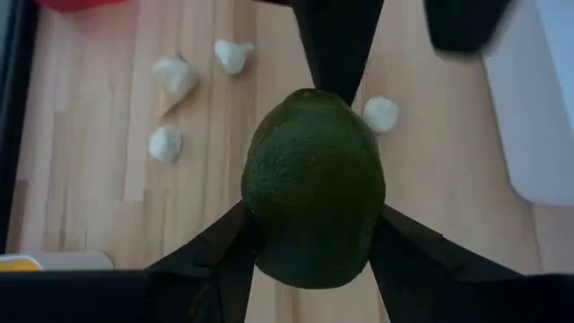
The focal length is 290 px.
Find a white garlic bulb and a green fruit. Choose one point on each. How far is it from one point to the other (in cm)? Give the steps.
White garlic bulb: at (231, 53), depth ≈ 28.6 cm
Green fruit: at (314, 180), depth ≈ 8.7 cm
Gap across the image ≈ 13.1 cm
Depth gap = 28.6 - 8.7 = 19.9 cm
Total distance = √(gap across the image² + depth gap²) = √(13.1² + 19.9²) = 23.8 cm
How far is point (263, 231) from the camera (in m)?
0.10
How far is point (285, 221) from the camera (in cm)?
9.1
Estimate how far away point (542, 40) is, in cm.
20.0
